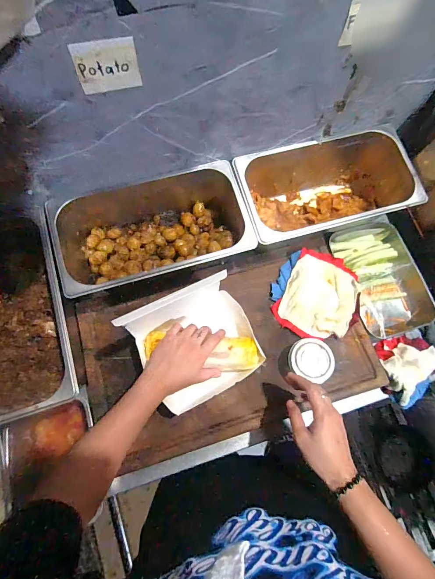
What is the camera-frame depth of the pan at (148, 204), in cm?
56.9
